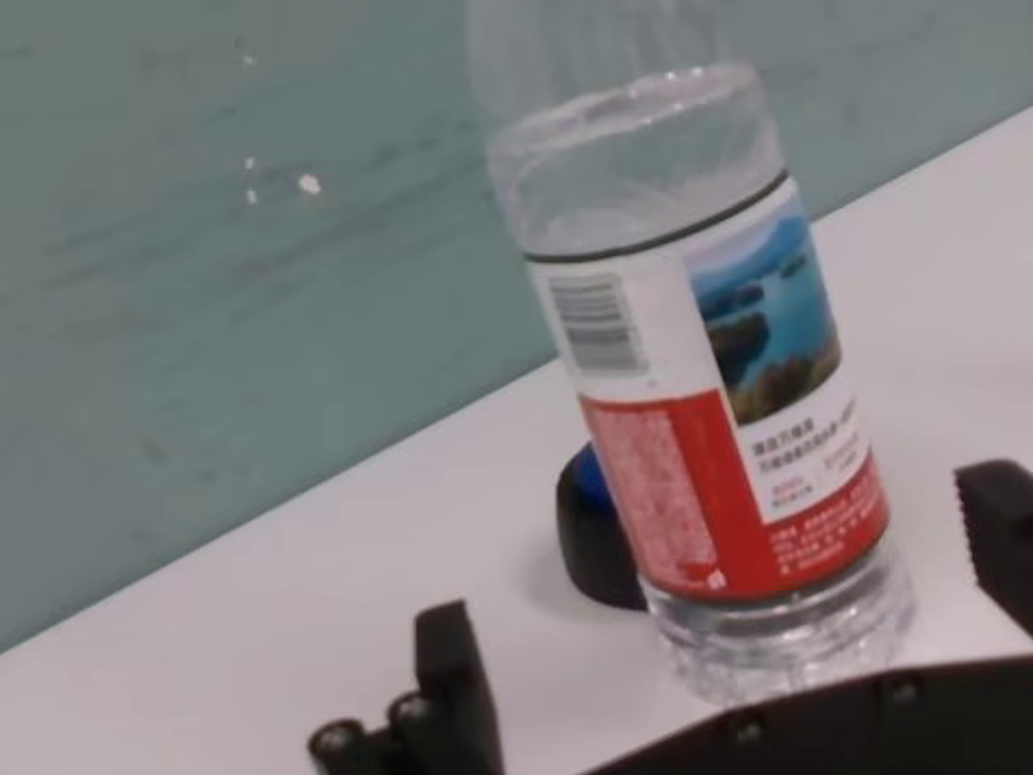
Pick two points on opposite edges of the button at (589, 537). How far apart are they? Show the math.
Physical span ≈ 4.7 cm
Opposite edges: (564, 469), (615, 607)
Apparent span = sqrt((615 - 564)^2 + (607 - 469)^2) = 147 px
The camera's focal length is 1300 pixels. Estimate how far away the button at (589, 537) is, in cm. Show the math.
Distance from the camera = focal length * physical span / apparent span = 1300 * 4.7 / 147 = 41.6 cm
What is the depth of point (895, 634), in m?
0.320
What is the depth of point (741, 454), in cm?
29.2
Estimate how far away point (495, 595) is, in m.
0.429
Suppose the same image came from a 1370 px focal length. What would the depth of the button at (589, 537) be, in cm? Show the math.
Distance from the camera = focal length * physical span / apparent span = 1370 * 4.7 / 147 = 43.8 cm
